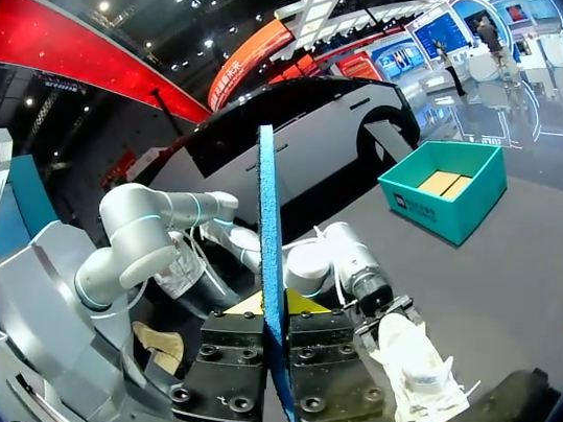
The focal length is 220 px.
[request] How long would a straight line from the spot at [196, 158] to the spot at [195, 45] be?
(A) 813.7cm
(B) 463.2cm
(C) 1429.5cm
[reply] (B)
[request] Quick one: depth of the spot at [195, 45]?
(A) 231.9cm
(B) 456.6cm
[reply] (B)
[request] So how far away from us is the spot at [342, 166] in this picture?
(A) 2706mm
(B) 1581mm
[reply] (A)
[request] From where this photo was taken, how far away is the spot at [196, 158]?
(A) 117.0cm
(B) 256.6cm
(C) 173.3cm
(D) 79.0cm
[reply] (B)
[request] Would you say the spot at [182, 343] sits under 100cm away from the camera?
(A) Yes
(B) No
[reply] (B)
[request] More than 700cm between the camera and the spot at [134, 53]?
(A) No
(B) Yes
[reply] (A)
